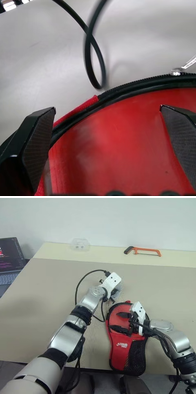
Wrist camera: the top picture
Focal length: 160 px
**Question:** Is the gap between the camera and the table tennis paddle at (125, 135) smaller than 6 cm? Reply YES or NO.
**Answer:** NO

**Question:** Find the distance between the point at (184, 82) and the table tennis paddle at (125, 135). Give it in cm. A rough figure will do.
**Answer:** I'd say 6 cm.

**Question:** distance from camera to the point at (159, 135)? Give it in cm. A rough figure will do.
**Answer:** About 10 cm.

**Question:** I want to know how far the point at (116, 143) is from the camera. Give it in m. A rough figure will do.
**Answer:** That's 0.10 m.

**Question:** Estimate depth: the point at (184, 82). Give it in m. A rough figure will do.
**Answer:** Close to 0.12 m.

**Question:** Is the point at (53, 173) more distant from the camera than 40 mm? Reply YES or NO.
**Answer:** YES

